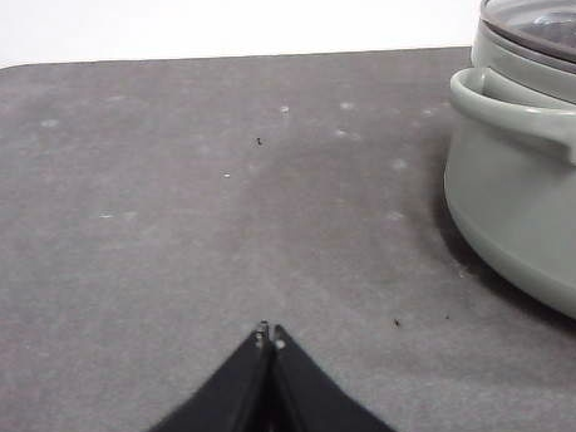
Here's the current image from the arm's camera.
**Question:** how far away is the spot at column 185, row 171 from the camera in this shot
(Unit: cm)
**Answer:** approx. 47.3 centimetres

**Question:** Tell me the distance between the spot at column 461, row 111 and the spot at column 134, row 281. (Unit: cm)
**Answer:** approx. 20.8 centimetres

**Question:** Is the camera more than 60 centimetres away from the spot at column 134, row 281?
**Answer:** no

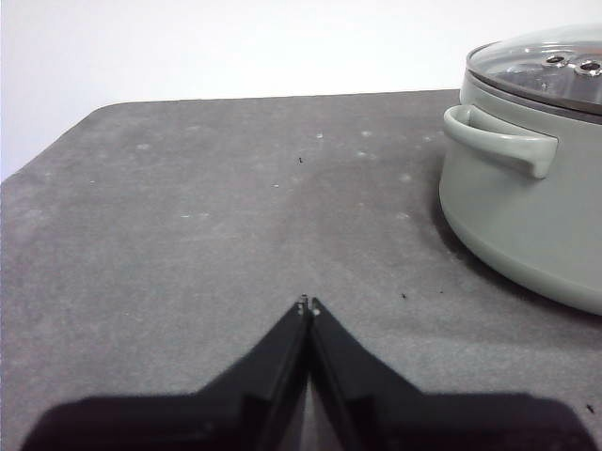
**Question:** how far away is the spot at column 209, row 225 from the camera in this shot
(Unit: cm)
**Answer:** approx. 39.9 centimetres

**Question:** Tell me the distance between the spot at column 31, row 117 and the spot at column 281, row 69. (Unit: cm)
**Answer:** approx. 44.4 centimetres

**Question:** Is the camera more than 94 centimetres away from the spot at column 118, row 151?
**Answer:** no

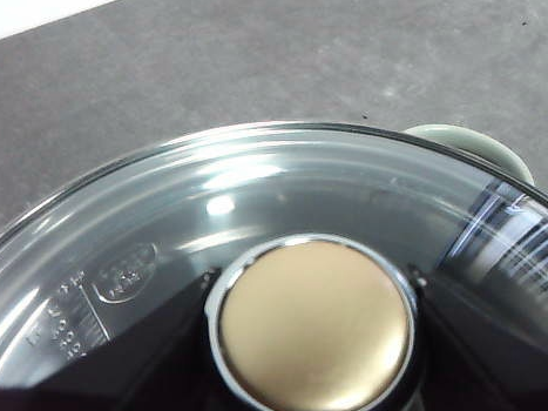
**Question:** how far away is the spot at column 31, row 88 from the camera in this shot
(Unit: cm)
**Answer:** approx. 47.4 centimetres

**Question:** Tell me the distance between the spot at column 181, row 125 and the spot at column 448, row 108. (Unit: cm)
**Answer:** approx. 22.4 centimetres

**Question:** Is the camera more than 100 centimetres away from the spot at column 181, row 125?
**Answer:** no

